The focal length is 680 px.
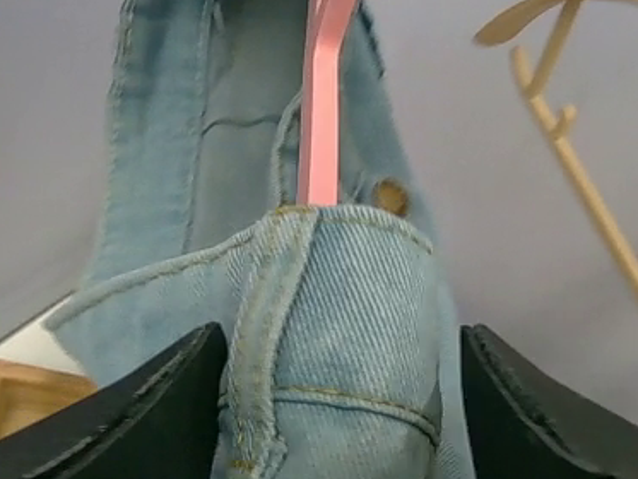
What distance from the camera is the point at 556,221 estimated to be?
0.626 metres

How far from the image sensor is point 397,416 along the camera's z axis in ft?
0.419

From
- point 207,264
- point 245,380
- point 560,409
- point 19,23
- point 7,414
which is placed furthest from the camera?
point 7,414

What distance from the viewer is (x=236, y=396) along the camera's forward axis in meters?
0.133

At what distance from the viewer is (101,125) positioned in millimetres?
636

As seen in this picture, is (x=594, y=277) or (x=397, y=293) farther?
(x=594, y=277)

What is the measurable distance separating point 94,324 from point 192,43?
0.115 m

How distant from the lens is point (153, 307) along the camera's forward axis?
17.1cm

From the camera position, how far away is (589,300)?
64.9cm

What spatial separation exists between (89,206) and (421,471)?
0.618m

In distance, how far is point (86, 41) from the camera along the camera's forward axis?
0.563 meters

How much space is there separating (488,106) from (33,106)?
387 mm

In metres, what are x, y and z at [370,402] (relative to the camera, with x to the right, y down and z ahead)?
(0.010, 0.031, 0.127)

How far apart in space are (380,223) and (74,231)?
0.610 m

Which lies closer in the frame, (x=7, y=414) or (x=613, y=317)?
(x=7, y=414)

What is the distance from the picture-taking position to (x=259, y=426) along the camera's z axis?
12.9 centimetres

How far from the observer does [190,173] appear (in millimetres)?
238

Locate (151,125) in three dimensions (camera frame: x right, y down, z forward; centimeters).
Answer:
(-5.9, -4.0, 24.5)

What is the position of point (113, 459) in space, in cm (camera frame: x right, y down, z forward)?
(-2.6, 2.8, 8.6)

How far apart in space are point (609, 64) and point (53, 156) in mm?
477

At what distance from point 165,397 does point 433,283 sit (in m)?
0.065

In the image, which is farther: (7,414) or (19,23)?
(7,414)

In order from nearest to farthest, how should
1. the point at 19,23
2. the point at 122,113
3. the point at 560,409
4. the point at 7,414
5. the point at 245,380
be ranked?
the point at 560,409 < the point at 245,380 < the point at 122,113 < the point at 19,23 < the point at 7,414
